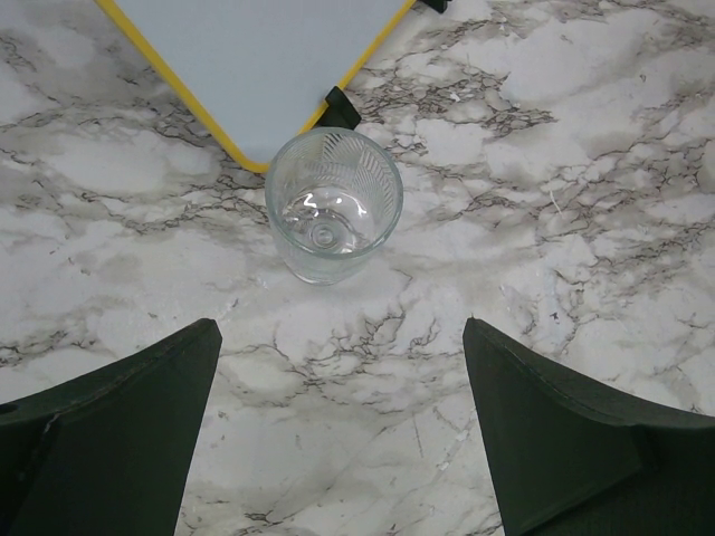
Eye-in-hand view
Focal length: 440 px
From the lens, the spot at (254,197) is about 323 millimetres away.
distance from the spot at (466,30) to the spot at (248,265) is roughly 276 millimetres
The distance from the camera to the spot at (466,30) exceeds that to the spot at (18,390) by 101 millimetres.
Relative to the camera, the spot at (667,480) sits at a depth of 54 millimetres.
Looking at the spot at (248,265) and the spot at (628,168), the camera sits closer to the spot at (248,265).
